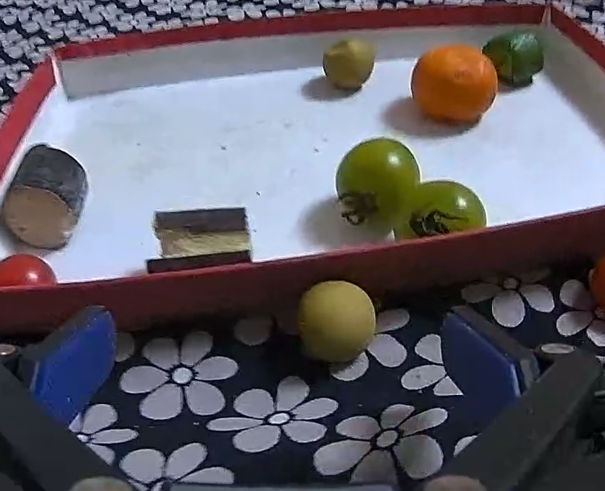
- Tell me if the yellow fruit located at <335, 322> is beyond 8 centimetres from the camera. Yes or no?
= yes
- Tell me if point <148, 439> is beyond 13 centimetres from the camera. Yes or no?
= yes
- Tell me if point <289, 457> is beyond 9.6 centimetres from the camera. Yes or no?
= yes
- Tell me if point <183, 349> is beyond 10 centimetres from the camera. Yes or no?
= yes
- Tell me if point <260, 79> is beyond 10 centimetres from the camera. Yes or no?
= yes
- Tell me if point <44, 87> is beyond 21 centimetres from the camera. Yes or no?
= yes
